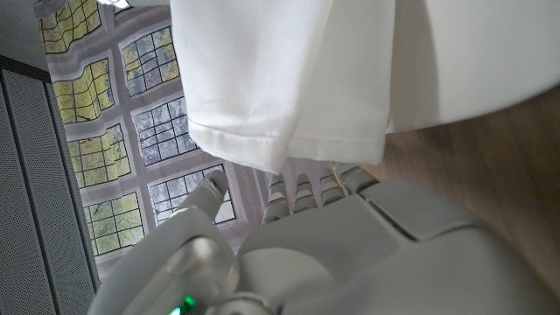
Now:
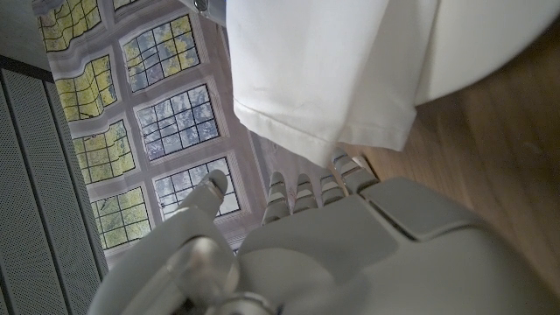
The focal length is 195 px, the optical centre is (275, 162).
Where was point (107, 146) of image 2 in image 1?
[103, 150]
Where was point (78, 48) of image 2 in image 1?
[77, 51]
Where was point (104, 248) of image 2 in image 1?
[95, 254]
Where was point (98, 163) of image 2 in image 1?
[93, 166]
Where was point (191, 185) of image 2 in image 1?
[186, 192]
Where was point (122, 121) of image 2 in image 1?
[119, 125]
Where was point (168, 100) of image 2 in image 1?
[165, 105]
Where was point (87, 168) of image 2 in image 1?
[82, 172]
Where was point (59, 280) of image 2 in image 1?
[50, 285]
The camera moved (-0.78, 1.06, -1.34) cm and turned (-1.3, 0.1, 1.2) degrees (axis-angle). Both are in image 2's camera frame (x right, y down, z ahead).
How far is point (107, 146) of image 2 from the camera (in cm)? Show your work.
Same point in image 1: (103, 150)
Lens distortion: small
With the camera's turn undone = (103, 150) rotated by (1.3, -0.1, -1.2) degrees = (102, 149)
Shift in x = 102 − 107 = -5 px, too small to triangulate
Estimated depth ≈ 72.1 cm
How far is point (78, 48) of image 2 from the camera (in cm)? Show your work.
Same point in image 1: (77, 51)
Lens distortion: small, but non-square pixels can throw off triangulation
Estimated depth ≈ 72.4 cm
